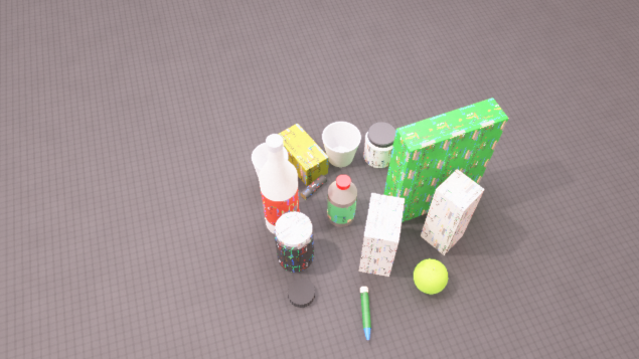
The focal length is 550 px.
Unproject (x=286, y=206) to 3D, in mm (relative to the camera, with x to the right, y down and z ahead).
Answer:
(-67, 56, 1133)

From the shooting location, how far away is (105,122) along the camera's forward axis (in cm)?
140.9

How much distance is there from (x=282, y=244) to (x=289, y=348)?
20.6 cm

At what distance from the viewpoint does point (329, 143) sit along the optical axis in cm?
134.0

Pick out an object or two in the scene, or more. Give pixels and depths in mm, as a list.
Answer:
- battery [313, 187]: 1281 mm
- box [381, 234]: 1051 mm
- jar [379, 144]: 1256 mm
- bottle [278, 183]: 1068 mm

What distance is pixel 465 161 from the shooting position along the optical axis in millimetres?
1128

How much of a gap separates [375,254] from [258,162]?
352 mm

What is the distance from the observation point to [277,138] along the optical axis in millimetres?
1006

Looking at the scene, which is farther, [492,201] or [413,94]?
[413,94]

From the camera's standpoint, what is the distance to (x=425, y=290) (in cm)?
112.4

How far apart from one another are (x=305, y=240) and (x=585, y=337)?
2.000ft

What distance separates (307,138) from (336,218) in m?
0.212

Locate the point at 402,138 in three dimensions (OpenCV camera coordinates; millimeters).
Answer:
(155, -77, 1024)

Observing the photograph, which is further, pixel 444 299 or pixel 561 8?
pixel 561 8

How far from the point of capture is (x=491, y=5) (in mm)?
1673

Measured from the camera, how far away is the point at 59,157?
134.9cm

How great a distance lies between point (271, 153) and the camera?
101.5cm

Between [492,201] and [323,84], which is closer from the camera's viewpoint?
[492,201]
